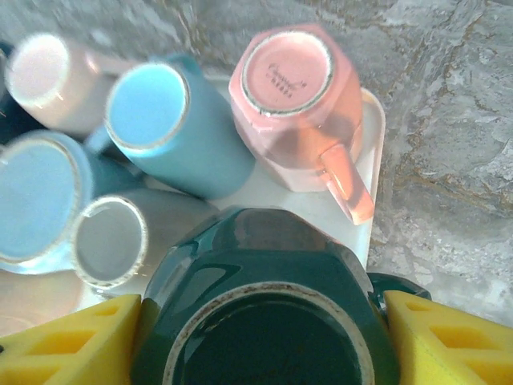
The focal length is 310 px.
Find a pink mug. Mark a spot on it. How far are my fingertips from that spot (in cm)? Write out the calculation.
Where the fingertips would meet: at (261, 311), depth ~ 9.3 cm
Pink mug: at (292, 104), depth ~ 15.3 cm
Forward = object depth - fingertip depth = 15.3 - 9.3 = 6.0 cm
Right of the fingertips ~ 1.6 cm
Down from the fingertips ~ -7.9 cm
Total distance = sqrt(forward**2 + right**2 + down**2) = sqrt(6.0**2 + 1.6**2 + (-7.9)**2) = 10.0 cm
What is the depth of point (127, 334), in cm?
7.6
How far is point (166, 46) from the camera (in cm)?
32.1
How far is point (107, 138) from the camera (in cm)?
22.9
